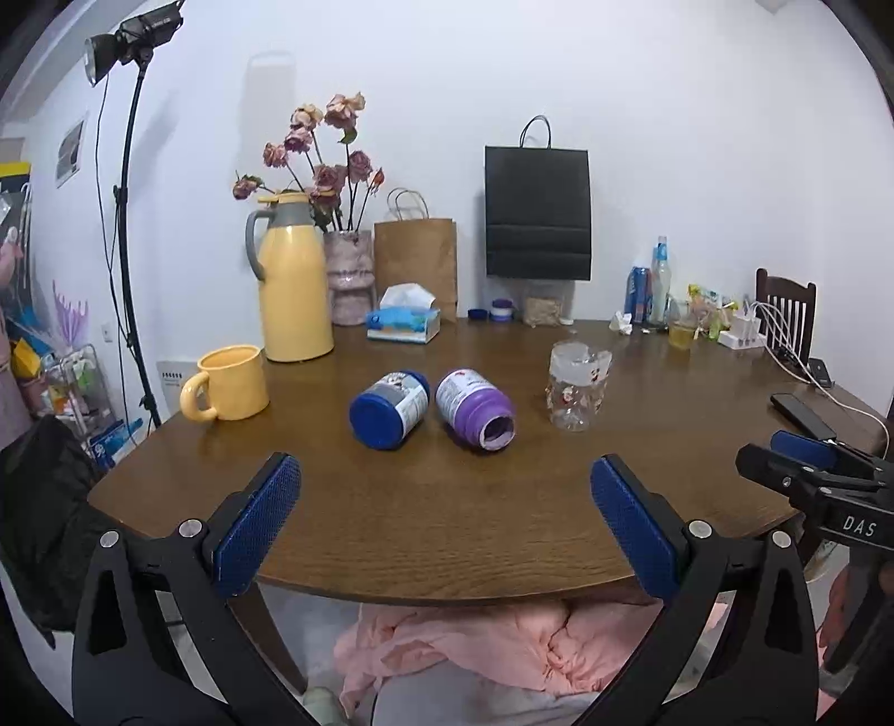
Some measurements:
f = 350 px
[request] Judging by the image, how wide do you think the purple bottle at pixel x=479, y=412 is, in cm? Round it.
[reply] 6 cm
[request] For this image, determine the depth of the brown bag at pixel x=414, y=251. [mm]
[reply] 828 mm
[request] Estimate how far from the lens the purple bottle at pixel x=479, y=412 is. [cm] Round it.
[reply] 33 cm
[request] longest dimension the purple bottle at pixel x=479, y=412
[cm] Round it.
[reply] 10 cm
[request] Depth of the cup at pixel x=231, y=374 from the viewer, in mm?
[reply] 369 mm
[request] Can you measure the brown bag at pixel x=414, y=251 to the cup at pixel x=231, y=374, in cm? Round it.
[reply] 57 cm
